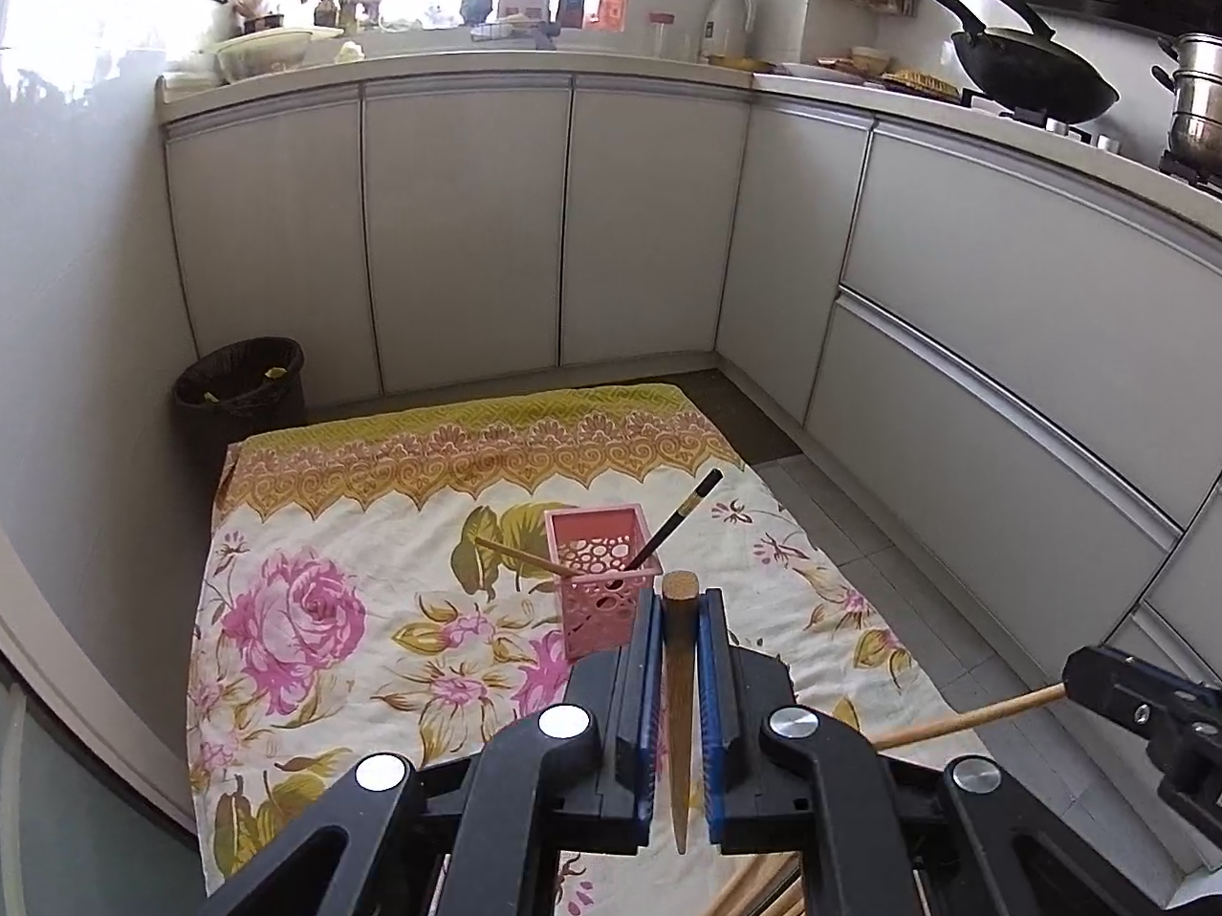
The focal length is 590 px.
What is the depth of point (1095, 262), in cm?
57.8
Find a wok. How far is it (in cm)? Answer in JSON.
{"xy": [1020, 69], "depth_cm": 70.9}
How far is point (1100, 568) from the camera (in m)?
0.649
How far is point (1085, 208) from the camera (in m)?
0.567
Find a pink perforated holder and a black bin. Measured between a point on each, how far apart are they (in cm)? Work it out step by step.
Pink perforated holder: at (590, 539), depth: about 46.3 cm
Black bin: at (234, 380), depth: about 86.8 cm
Difference in the image plane: about 80.3 cm
Depth difference = 86.8 - 46.3 = 40.5 cm
Total distance = sqrt(difference in the image plane^2 + depth difference^2) = sqrt(80.3^2 + 40.5^2) = 89.9 cm
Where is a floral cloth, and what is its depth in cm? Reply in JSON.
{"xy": [357, 625], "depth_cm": 44.2}
